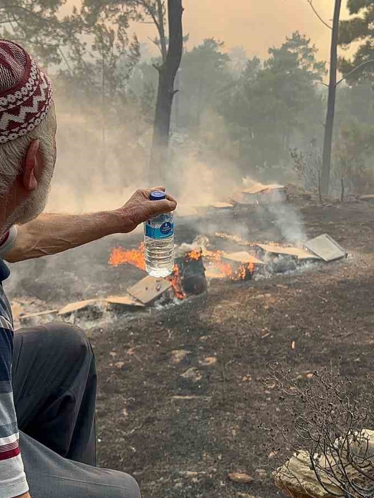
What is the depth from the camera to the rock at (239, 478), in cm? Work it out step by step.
Edges: (227, 476), (254, 479)
Real size parallel to the image plane ≈ 16.1 cm
Apparent size = √((254 − 227)² + (479 − 476)²) = 27 px
Focal length ≈ 530 px
Distance from the camera = focal length × real size / apparent size = 530 × 16.1 / 27 = 316.0 cm
